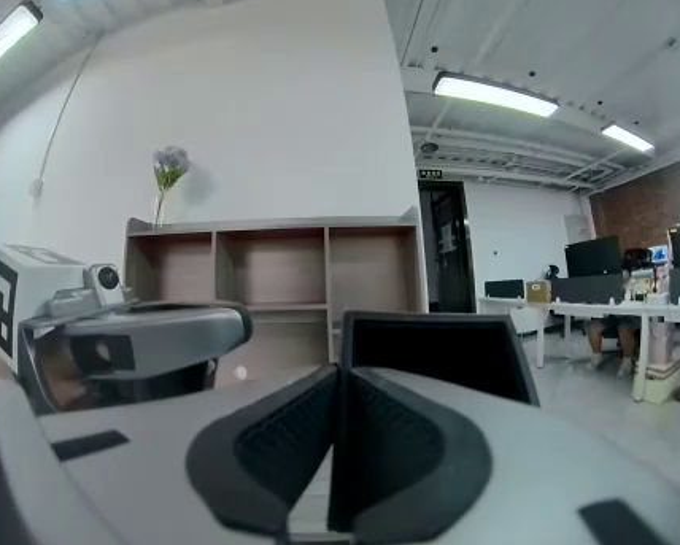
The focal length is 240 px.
est. distance the point at (x=386, y=237) to the flower at (x=169, y=169) ... 73 cm
the point at (x=348, y=151) distance to camera ... 80 cm
the point at (x=545, y=386) / the point at (x=189, y=158) distance ... 309 cm
the flower at (x=169, y=169) compared to the point at (x=455, y=189), nearer ... The flower at (x=169, y=169)
the point at (x=272, y=350) depth from viewpoint ... 73 cm
the point at (x=328, y=197) depth ... 79 cm
measured depth of the point at (x=545, y=386) ... 174 cm
the point at (x=189, y=158) camera depth ... 78 cm
